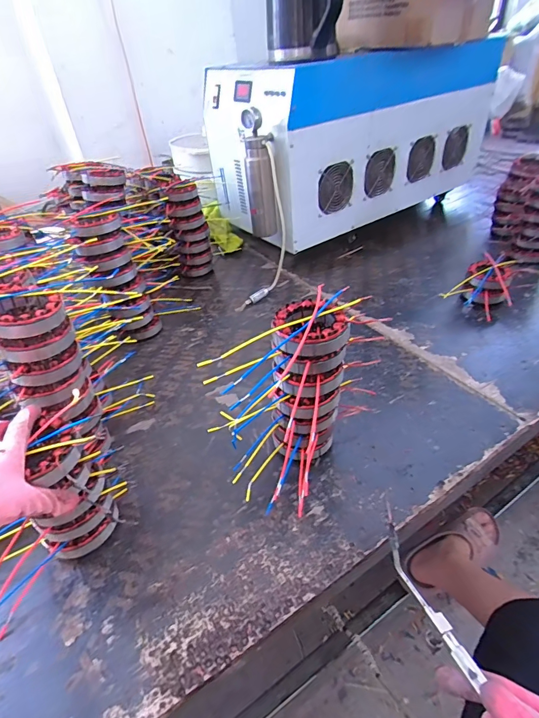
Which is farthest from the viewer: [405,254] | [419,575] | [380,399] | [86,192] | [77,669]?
[405,254]

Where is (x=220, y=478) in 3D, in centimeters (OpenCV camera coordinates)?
(-6.9, 16.7, 54.9)

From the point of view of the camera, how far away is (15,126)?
5.091 ft

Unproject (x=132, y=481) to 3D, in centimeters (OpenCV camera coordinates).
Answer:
(-19.0, 17.0, 54.7)

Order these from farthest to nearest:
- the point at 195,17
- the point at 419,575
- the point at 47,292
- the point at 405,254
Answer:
the point at 195,17, the point at 405,254, the point at 419,575, the point at 47,292

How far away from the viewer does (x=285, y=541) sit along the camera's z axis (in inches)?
18.62

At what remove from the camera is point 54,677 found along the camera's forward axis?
38.4 centimetres

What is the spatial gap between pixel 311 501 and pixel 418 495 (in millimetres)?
137

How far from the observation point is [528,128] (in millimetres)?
1749

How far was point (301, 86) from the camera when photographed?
1.280m

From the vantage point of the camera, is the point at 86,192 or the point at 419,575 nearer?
the point at 419,575

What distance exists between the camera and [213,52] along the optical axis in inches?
56.16

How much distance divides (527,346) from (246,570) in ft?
1.966

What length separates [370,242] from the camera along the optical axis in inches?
42.52

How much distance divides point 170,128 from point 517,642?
1.777m

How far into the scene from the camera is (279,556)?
0.459m

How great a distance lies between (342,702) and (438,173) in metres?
1.308

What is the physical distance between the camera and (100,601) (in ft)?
1.424

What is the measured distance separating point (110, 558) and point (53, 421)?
0.182 meters

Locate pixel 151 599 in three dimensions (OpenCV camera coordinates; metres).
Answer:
(-0.130, 0.265, 0.434)

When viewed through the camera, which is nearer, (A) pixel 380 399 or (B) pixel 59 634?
(B) pixel 59 634

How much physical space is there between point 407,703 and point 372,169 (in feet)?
3.844
